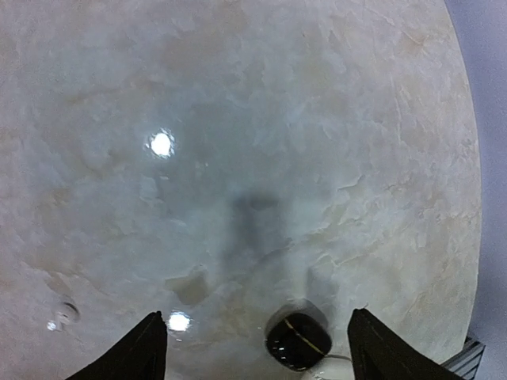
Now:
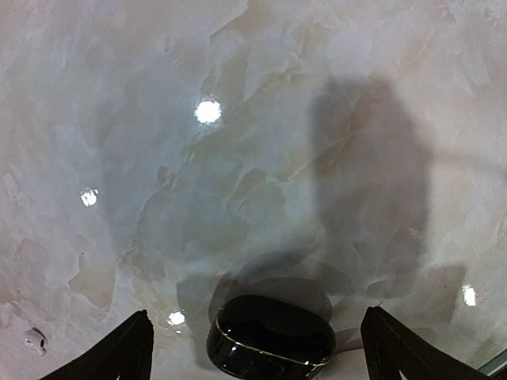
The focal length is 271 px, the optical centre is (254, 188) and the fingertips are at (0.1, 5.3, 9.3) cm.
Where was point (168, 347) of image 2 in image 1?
[226, 341]
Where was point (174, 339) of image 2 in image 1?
[233, 335]
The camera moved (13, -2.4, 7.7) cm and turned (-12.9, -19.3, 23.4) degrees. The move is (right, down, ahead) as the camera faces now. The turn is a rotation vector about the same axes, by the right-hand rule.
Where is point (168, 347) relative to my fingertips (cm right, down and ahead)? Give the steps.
In image 1: (226, 341)
Lens distortion: too large to triangulate
Depth by eye: about 12.7 cm
Right of the camera: about -4.8 cm
Down from the camera: about 8.8 cm
Offset = (right, down, depth) - fingertips = (-4.8, 8.8, 12.7) - (0.1, 5.3, 9.3) = (-4.9, 3.5, 3.4) cm
Is that point where the fingertips would close? no
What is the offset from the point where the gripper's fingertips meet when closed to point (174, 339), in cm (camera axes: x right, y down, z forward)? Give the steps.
In image 1: (233, 335)
Lens distortion: too large to triangulate
Depth by eye: about 12.5 cm
Right of the camera: about -4.3 cm
Down from the camera: about 8.0 cm
Offset = (right, down, depth) - fingertips = (-4.3, 8.0, 12.5) - (0.1, 5.3, 9.3) = (-4.4, 2.7, 3.2) cm
Is that point where the fingertips would close? no
